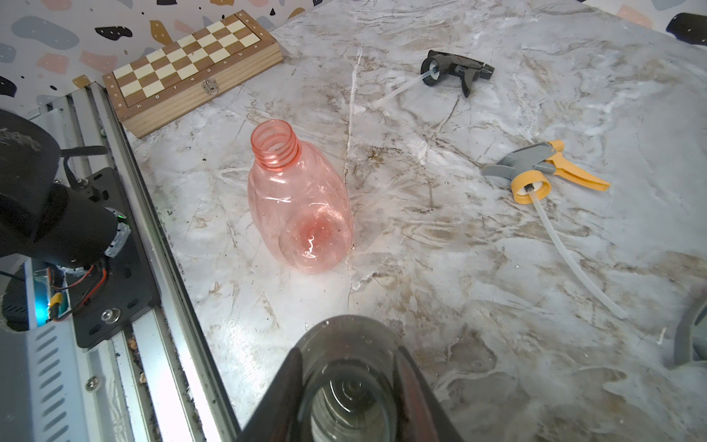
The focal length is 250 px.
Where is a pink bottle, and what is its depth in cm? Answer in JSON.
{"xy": [298, 198], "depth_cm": 16.5}
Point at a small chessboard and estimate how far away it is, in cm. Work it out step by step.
Pixel: (185, 57)
Edge pixels: (120, 89), (249, 28)
Apparent span = sqrt((249 - 120)**2 + (89 - 28)**2) = 143 px
Real span ~ 20.5 cm
Distance = focal length * real span / apparent span = 250 * 20.5 / 143 = 35.8 cm
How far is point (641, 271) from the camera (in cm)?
22.1
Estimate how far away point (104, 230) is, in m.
0.25
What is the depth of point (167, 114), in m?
0.35
